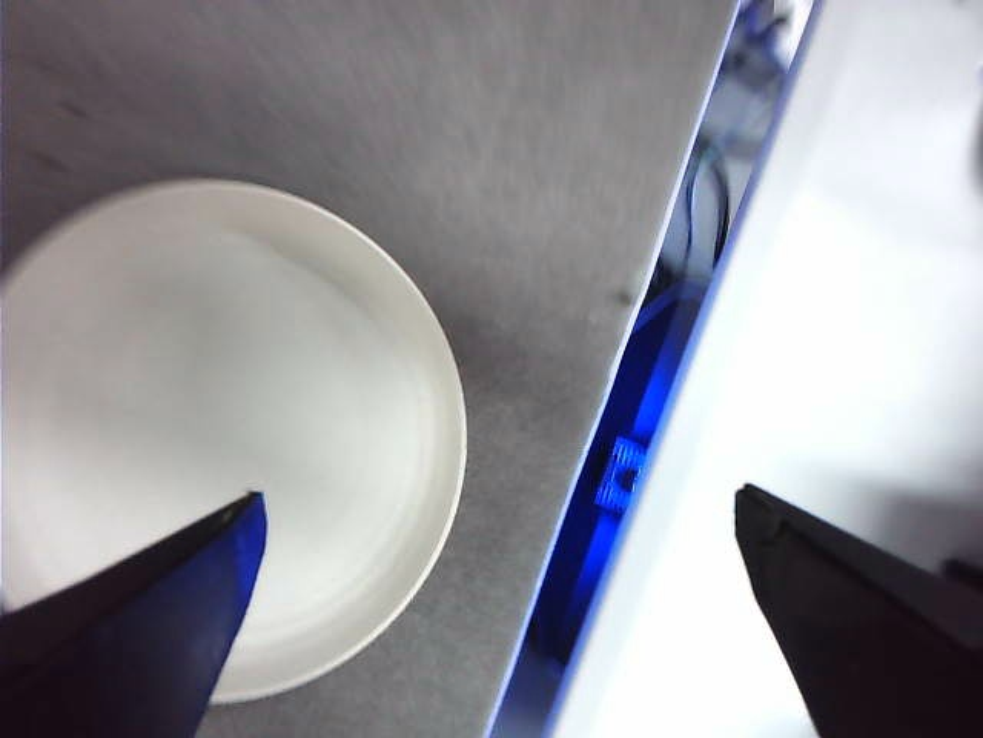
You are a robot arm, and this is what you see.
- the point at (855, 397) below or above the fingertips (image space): above
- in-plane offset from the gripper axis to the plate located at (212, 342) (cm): 12 to the left and 2 down
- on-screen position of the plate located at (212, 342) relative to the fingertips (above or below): above
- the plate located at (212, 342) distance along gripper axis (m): 0.17
